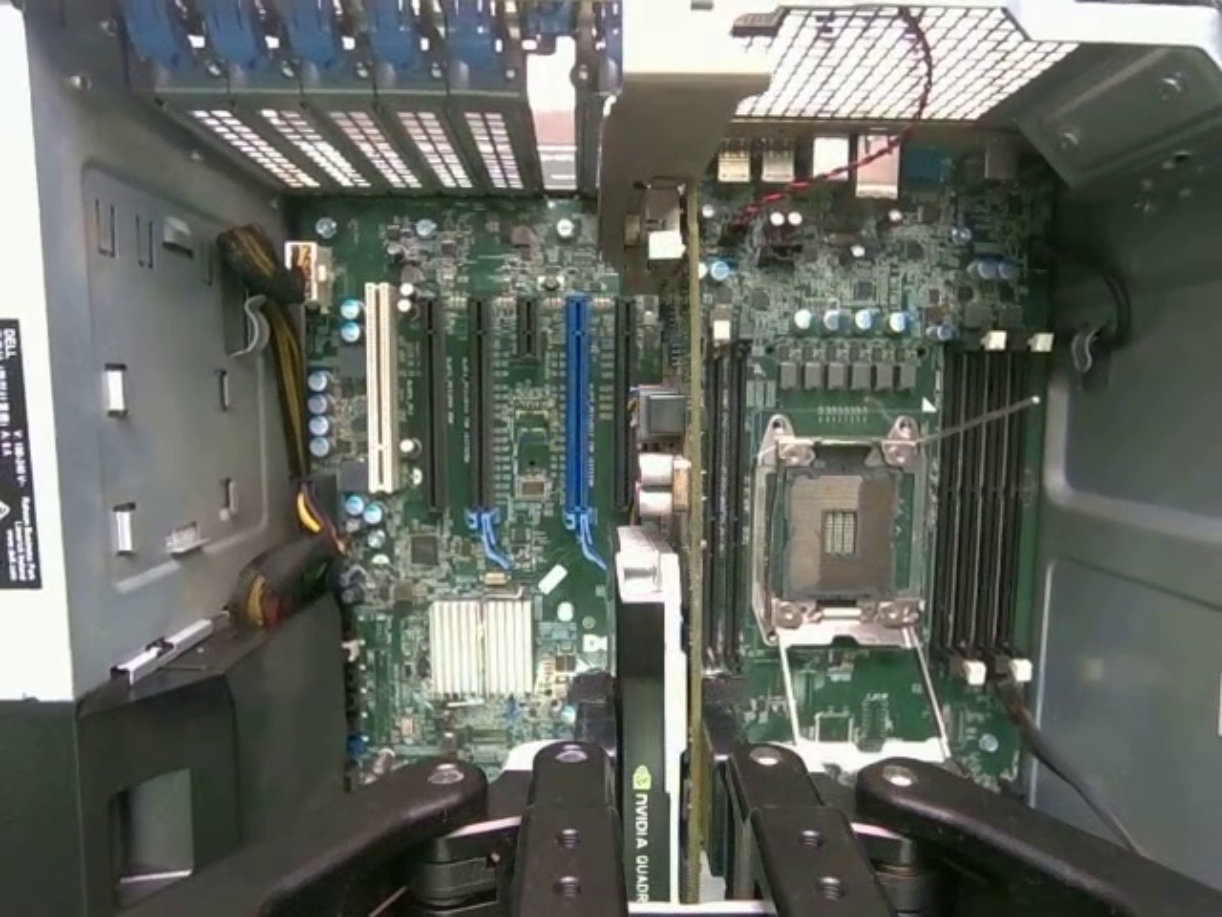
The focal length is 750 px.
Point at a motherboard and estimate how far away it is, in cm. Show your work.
Location: (499, 400)
Edge pixels: (313, 460), (1035, 466)
Apparent span = sqrt((1035 - 313)^2 + (466 - 460)^2) = 722 px
Real span ≈ 31.6 cm
Distance = focal length * real span / apparent span = 750 * 31.6 / 722 = 32.8 cm
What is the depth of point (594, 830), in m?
0.09
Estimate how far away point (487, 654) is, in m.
0.33
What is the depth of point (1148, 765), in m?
0.27
